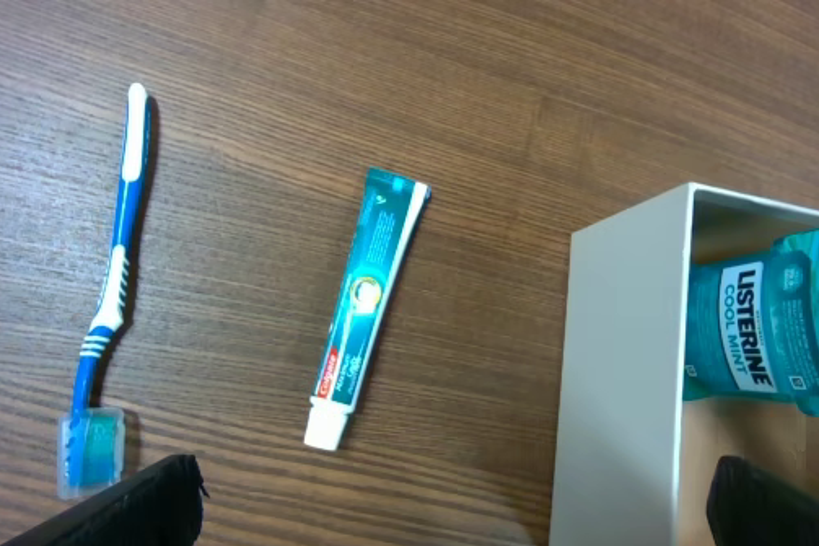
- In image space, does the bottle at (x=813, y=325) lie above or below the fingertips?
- In the picture, the bottle at (x=813, y=325) is above the fingertips.
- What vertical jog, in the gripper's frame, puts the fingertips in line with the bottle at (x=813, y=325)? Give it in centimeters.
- Shift 2.5 centimetres down.
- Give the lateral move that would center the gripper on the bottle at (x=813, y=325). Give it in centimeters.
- I'd say 13.5 centimetres to the right.
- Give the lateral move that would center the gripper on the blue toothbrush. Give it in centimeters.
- I'd say 15.5 centimetres to the left.
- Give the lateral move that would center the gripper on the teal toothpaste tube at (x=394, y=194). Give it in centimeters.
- I'd say 3.3 centimetres to the left.
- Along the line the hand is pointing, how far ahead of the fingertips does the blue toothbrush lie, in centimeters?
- Something like 9.5 centimetres.
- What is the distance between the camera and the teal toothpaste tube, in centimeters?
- I'd say 27.7 centimetres.
